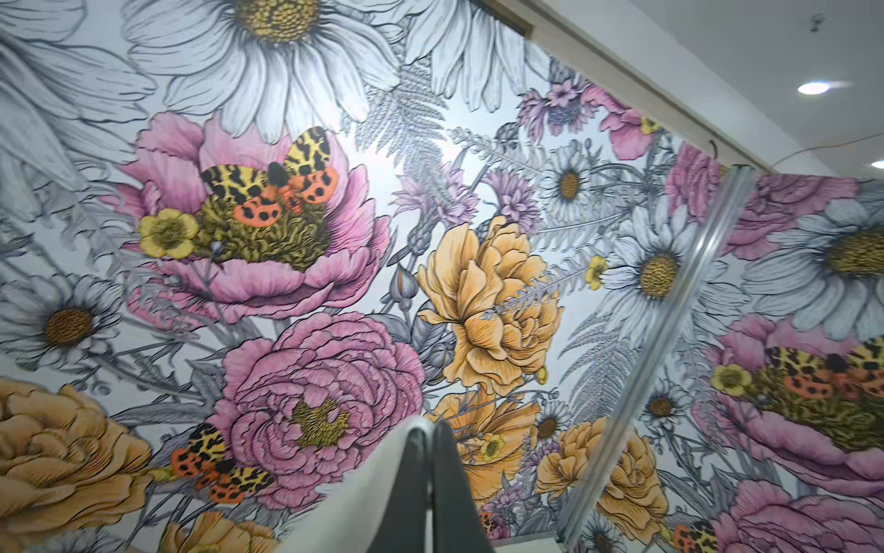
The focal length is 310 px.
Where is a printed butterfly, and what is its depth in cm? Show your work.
Pixel: (235, 482)
Endpoints: (188, 445), (248, 496)
Span in the image = √((248 − 188)² + (496 − 445)²) = 79 px
Physical span ≈ 13.0 cm
Distance from the camera = focal length × physical span / span in the image = 310 × 13.0 / 79 = 51.0 cm
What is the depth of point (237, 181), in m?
0.39
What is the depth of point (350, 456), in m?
0.56
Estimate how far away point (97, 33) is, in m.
0.31
